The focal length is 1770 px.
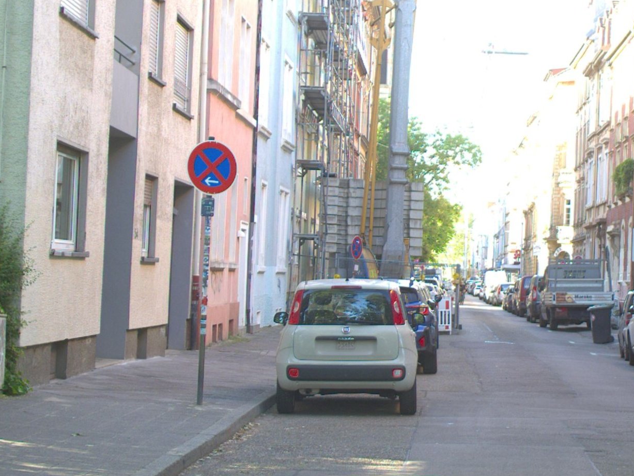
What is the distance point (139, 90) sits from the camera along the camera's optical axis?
979 inches

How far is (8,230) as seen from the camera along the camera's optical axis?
745 inches

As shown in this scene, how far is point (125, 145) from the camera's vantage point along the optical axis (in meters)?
23.6

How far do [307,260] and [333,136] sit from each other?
37.4 ft

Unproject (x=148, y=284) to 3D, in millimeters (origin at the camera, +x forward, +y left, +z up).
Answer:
(26047, 2471, -684)

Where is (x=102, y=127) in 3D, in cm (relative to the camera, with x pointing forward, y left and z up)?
(2212, 267, 137)

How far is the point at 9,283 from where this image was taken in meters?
18.2

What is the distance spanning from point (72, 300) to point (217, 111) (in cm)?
1188

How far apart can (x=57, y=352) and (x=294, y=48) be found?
85.2ft

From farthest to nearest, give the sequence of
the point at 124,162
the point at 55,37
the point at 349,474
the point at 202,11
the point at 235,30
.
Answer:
the point at 235,30 > the point at 202,11 > the point at 124,162 > the point at 55,37 > the point at 349,474

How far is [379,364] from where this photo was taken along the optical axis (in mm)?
19782

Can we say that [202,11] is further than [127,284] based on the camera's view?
Yes

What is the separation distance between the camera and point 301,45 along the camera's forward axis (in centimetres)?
4614

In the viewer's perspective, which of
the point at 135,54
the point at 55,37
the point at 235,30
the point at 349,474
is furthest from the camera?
the point at 235,30

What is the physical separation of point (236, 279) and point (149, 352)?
8.53 m

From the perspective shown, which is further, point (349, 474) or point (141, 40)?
point (141, 40)

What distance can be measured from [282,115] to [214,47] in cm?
1217

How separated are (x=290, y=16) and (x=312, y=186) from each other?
9.28 metres

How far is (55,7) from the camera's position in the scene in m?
19.3

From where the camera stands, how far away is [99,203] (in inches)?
881

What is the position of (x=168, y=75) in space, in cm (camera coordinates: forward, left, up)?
(2737, 230, 249)

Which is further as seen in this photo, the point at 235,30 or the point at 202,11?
the point at 235,30

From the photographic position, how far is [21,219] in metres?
19.0
